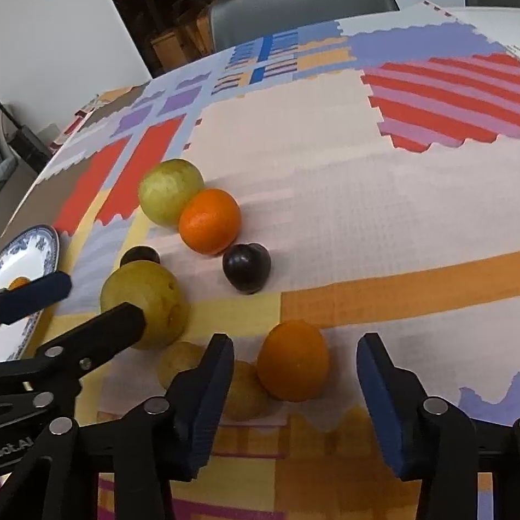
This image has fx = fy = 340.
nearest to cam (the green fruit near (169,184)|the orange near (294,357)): the orange
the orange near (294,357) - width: 1.2 inches
